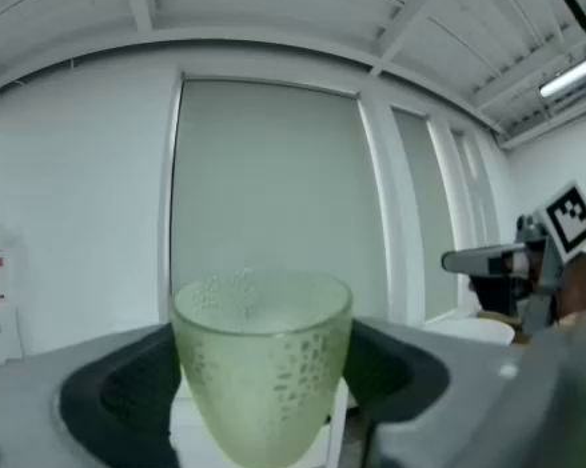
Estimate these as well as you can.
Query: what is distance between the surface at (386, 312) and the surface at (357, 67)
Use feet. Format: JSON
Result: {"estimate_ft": 7.8}
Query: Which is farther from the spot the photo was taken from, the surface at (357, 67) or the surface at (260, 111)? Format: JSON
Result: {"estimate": "surface at (357, 67)"}
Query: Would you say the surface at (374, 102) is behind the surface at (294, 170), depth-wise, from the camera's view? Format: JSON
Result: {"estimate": true}
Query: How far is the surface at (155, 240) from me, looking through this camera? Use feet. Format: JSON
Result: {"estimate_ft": 3.2}
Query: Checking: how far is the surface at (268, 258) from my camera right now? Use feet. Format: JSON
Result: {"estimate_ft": 4.4}
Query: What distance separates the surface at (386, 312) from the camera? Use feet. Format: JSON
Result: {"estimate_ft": 5.3}
